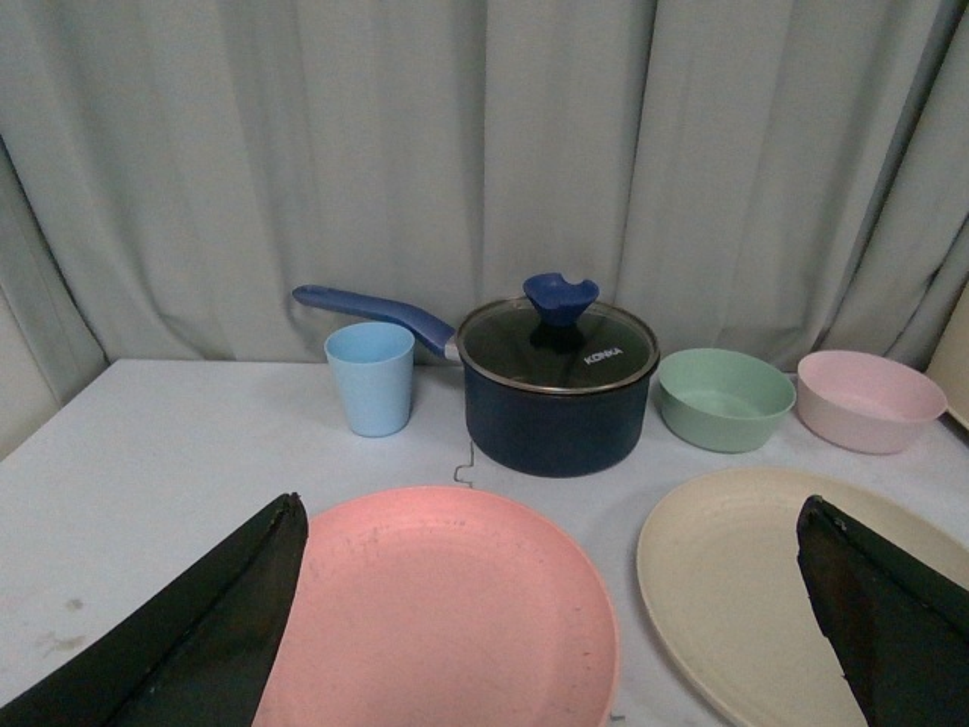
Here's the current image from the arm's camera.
Query: Suppose the light blue cup slid a tiny bit left within the picture. Would its on-screen distance from the lid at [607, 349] grow?
Result: Yes.
Query: A stop to keep the light blue cup from being shoved away by the gripper should go on which side of the light blue cup, right or left, in the camera's view?
Result: Left.
Query: On which side should I place a label so it stays clear of the cream plate at [724, 594], left or right?
Result: Left.
Query: To slide the cream plate at [724, 594] to the nearest side edge of the photo, which way should it move, right or left?
Result: Right.
